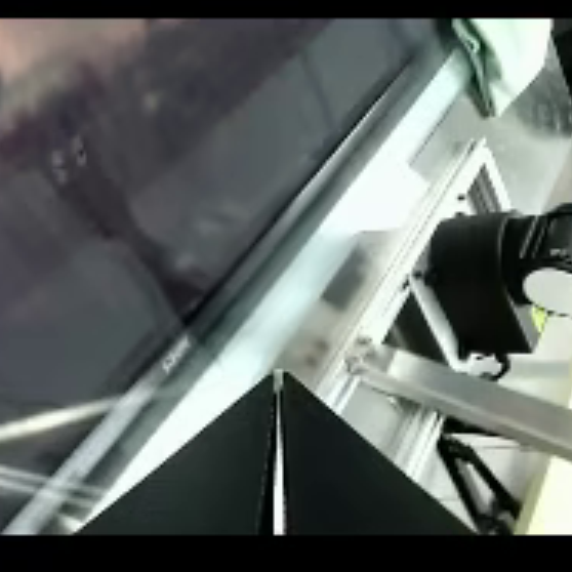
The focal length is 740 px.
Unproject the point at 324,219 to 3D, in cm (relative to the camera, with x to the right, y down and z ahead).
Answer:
(3.2, -5.5, 61.4)

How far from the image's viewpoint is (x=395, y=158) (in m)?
0.706

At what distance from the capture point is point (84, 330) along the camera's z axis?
439 millimetres

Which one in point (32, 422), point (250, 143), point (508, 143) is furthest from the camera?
point (508, 143)

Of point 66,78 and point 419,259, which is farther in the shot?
point 419,259

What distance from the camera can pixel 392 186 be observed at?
0.699 metres

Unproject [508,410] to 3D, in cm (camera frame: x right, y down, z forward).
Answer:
(14.4, 8.1, 47.9)

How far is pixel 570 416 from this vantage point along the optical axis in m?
0.462

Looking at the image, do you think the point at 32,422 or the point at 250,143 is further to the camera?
the point at 250,143

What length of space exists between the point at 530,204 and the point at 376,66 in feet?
1.187

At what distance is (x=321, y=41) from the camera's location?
64.3 cm

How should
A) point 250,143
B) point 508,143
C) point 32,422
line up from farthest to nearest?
point 508,143 > point 250,143 > point 32,422

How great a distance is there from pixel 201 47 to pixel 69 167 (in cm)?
15.3

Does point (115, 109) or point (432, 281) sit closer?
point (115, 109)

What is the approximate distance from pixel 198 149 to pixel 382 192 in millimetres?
222

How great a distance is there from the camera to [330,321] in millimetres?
614

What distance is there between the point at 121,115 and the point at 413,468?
1.314ft

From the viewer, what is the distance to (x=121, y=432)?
452 millimetres

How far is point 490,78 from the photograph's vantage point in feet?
2.918

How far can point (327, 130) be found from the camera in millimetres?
646

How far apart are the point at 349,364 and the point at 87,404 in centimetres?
23.3

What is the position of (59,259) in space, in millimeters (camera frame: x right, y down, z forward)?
(-132, -15, 429)
